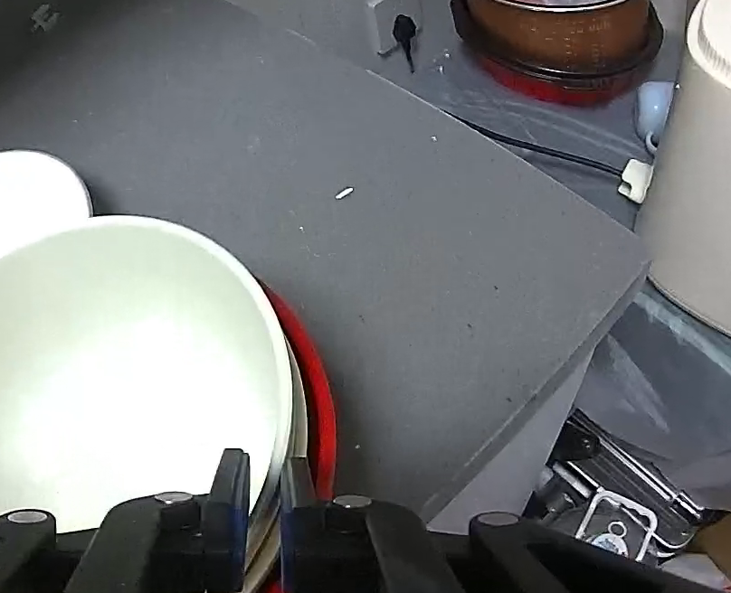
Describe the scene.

A grey tabletop holds a stack of large bowls on the left, with a pale one on top and a red rim showing beneath it. Black gripper parts run along the bottom edge. Beyond the table are a cable, a tall off-white cylindrical object, a brown and red round container, and some clutter lower down on the right.

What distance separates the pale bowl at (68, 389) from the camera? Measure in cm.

Approx. 20.3 centimetres.

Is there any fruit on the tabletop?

No, there isn't.

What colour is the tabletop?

Dark grey

